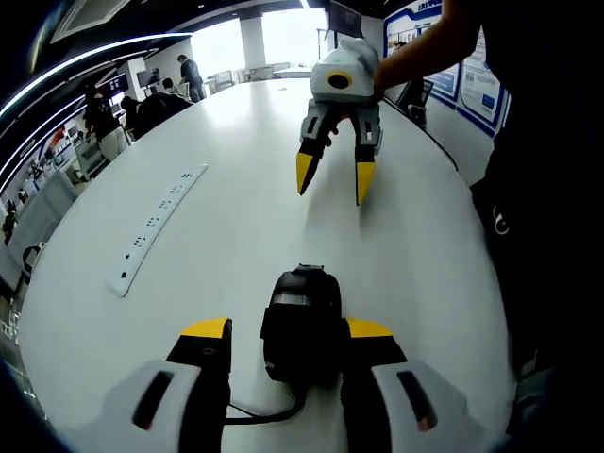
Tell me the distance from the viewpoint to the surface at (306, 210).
10.6 inches
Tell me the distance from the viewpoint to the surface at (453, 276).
7.3 inches
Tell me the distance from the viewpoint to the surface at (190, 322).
6.7 inches
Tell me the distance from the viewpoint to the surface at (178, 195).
12.2 inches
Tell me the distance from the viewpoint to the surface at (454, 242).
8.6 inches
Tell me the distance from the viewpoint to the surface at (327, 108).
8.6 inches
